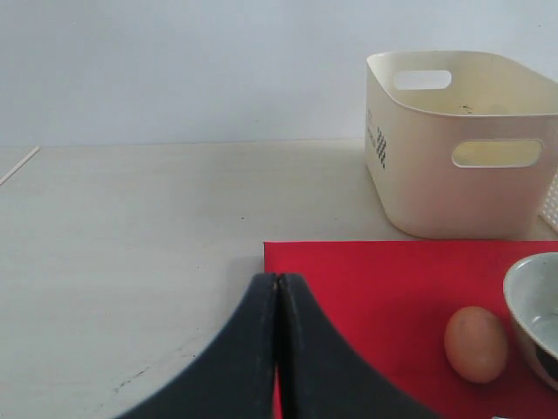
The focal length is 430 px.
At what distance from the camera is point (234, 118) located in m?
0.70

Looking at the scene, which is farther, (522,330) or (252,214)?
(252,214)

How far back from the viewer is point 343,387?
67 mm

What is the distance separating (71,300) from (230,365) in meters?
0.38

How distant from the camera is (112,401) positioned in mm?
308

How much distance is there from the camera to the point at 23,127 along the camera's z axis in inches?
27.81

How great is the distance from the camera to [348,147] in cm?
69.0

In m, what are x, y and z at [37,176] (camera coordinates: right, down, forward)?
(-0.347, -0.019, 0.628)

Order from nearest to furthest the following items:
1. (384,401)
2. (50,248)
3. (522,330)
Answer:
(384,401) → (522,330) → (50,248)

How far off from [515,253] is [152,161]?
1.632 feet

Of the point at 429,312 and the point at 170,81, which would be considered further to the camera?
the point at 170,81

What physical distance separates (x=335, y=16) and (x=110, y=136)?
1.334ft

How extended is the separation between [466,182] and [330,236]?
0.15 m

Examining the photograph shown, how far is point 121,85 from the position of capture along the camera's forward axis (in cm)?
67.3

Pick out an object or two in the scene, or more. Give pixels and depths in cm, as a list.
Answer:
- cream bin (462, 175): 41.6 cm
- red cloth (375, 289): 38.7 cm

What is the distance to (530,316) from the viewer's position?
328 millimetres

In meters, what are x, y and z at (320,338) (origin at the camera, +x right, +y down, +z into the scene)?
(0.008, 0.029, 0.083)

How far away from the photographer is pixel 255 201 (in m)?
0.55
